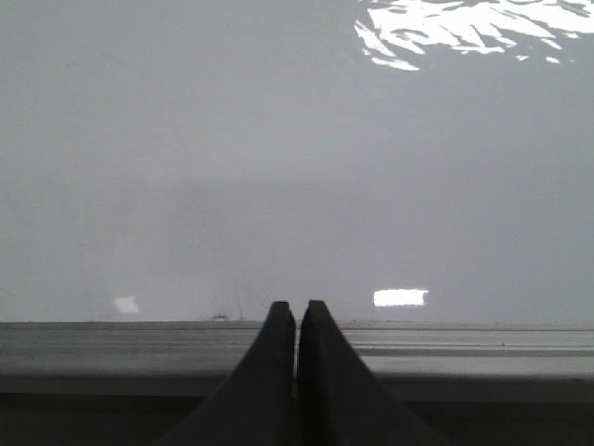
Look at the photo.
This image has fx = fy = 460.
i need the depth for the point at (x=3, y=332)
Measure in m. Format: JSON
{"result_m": 0.178}
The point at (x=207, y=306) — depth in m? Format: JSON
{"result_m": 0.173}
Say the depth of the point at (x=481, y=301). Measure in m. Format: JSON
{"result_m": 0.161}
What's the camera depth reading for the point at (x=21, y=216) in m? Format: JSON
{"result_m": 0.182}
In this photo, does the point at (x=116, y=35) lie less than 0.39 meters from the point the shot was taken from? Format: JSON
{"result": true}
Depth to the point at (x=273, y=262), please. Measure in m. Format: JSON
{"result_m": 0.170}
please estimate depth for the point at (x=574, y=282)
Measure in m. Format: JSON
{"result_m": 0.158}
